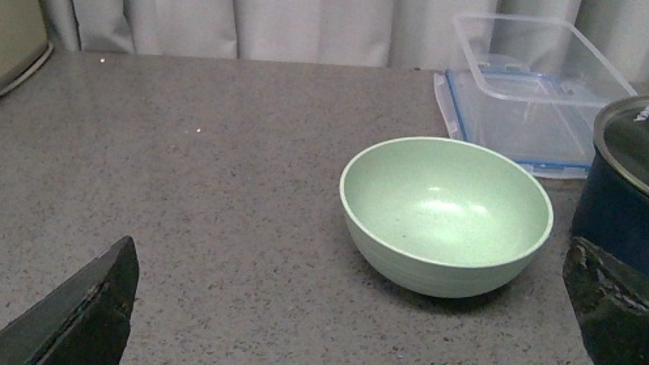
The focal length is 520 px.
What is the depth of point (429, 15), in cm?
63.5
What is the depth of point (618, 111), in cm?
36.6
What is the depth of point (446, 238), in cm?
38.2
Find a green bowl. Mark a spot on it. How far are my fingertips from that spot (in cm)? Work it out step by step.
Where the fingertips would meet: at (338, 250), depth ≈ 10.0 cm
Green bowl: at (446, 215), depth ≈ 39.7 cm
Forward = object depth - fingertip depth = 39.7 - 10.0 = 29.7 cm
Right of the fingertips ≈ 10.6 cm
Down from the fingertips ≈ 4.0 cm
Straight-line distance = sqrt(forward^2 + right^2 + down^2) = sqrt(29.7^2 + 10.6^2 + 4.0^2) = 31.8 cm
